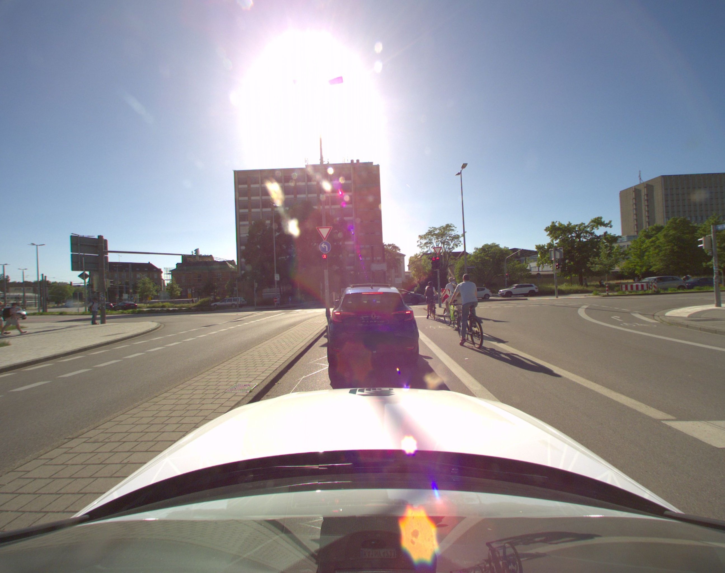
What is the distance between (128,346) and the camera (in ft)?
28.3

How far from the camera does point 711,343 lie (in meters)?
6.51

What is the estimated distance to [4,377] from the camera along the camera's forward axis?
5.77 metres

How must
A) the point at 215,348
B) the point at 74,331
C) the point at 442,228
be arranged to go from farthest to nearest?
the point at 442,228 > the point at 74,331 > the point at 215,348

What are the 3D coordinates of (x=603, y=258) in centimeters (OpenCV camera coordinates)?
(3124, -341, 3588)

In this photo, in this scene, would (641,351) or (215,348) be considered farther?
(215,348)

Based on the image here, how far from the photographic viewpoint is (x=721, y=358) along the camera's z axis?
17.3ft

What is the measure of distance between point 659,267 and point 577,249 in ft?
62.0

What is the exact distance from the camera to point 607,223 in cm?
4333

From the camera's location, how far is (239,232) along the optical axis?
261 feet

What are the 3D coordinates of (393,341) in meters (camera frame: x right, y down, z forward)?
(0.47, 1.01, 4.91)

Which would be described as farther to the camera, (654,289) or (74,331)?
(654,289)

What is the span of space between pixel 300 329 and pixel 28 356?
7.45 m

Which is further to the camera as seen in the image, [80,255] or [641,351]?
[80,255]

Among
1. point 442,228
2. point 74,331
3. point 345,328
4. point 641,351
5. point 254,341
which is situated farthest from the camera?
point 442,228

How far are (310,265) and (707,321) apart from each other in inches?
2068

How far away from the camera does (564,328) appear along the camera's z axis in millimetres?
9083

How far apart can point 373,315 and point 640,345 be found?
668 cm

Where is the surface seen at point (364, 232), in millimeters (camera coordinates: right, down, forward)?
(-1013, -15198, 79967)

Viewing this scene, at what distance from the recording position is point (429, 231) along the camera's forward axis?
66.3 metres

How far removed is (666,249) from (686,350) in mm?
60358

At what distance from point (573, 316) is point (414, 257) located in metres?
67.8

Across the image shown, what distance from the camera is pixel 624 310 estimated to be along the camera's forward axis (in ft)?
41.8
